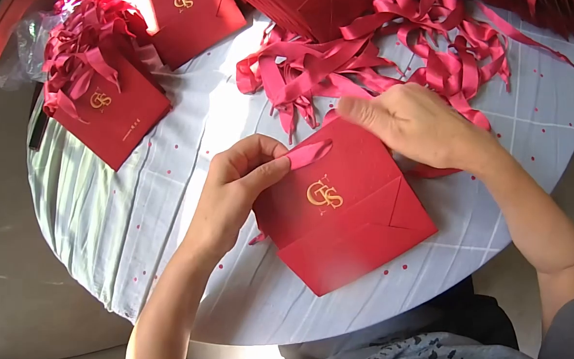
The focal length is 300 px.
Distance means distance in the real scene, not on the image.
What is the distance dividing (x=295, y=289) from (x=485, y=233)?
8.50 inches

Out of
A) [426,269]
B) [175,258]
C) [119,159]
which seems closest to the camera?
[175,258]

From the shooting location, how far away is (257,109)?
1.220ft

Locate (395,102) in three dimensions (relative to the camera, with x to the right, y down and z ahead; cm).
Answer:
(8.4, -6.1, 21.9)

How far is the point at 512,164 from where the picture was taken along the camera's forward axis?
0.20m

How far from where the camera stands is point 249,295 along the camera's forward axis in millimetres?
320

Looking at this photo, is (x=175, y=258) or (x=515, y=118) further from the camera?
(x=515, y=118)

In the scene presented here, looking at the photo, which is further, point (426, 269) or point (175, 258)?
point (426, 269)

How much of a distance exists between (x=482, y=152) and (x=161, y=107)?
1.326ft

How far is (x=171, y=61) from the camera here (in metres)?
0.43

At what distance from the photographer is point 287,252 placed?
11.22 inches

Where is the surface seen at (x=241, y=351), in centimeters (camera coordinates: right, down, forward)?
(-22.5, 72.6, 112.7)

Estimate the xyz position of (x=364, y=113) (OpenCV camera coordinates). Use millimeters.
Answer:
(59, -51, 219)

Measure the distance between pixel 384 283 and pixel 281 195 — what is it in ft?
0.45

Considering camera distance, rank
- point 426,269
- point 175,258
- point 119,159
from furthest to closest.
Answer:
point 119,159 → point 426,269 → point 175,258

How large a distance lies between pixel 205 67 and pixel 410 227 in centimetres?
35.6

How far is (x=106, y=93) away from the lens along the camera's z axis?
360 millimetres

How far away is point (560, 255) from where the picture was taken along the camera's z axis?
0.671 ft

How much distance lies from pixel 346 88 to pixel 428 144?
16.7cm

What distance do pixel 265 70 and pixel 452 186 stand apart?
10.41 inches

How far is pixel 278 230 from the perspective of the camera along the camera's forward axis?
0.955 feet

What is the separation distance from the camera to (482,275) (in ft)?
2.91
